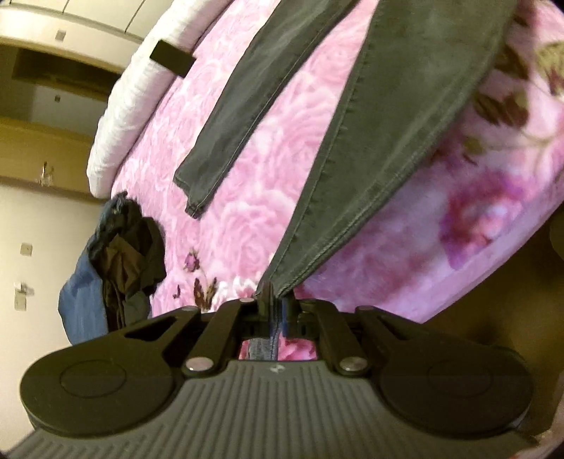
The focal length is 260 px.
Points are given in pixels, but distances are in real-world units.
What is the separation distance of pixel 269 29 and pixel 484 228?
450 millimetres

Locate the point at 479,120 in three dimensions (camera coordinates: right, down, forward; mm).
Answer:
(160, -94, 154)

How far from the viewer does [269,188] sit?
316mm

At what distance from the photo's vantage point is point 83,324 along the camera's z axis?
51.3 centimetres

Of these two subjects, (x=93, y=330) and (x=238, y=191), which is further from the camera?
(x=93, y=330)

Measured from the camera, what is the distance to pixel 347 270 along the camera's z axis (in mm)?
234

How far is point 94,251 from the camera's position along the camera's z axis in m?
0.545

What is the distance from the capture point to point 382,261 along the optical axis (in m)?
0.213

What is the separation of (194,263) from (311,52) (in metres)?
0.371

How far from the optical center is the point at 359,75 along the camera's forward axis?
21.9 centimetres

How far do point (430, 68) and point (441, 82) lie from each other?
20 mm

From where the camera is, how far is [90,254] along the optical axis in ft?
1.792

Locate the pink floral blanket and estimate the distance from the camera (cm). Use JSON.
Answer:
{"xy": [275, 140], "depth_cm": 31.7}

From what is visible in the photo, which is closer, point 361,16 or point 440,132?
point 440,132

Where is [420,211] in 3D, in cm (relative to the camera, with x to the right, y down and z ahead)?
(11.1, -2.1, 19.2)

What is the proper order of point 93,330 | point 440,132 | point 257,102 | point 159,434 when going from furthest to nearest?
point 93,330, point 257,102, point 440,132, point 159,434

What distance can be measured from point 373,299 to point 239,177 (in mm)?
241

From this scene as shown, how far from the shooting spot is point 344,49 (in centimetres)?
25.2
